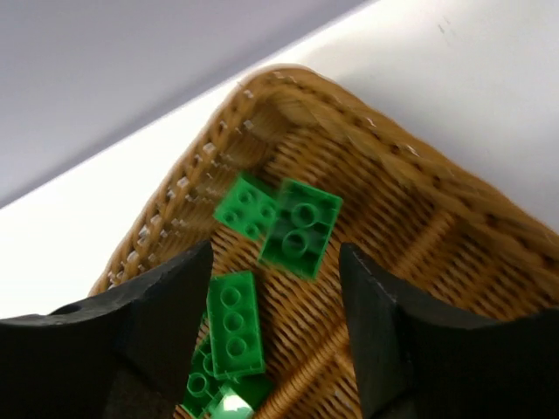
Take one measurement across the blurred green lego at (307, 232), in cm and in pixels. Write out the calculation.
Actual size ≈ 3.2 cm
Endpoints: (274, 221), (328, 239)
Apparent size = sqrt((328 - 274)^2 + (239 - 221)^2) = 57 px
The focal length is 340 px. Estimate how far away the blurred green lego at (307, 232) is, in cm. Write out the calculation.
Depth = focal length * actual size / apparent size = 340 * 3.2 / 57 = 19.1 cm
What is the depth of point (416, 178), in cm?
15.6
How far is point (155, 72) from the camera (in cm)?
21.9
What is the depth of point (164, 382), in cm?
9.7
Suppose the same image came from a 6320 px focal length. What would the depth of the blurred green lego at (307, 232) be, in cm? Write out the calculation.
Depth = focal length * actual size / apparent size = 6320 * 3.2 / 57 = 354.8 cm
